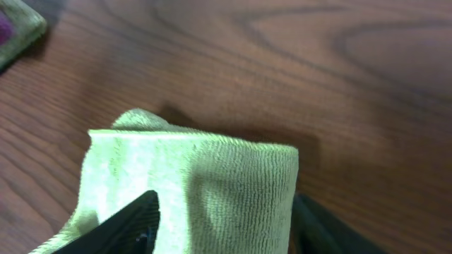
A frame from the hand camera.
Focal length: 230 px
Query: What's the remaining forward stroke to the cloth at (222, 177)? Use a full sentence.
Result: The approach-axis offset between the TCP and the cloth at (222, 177) is 1.0 in.
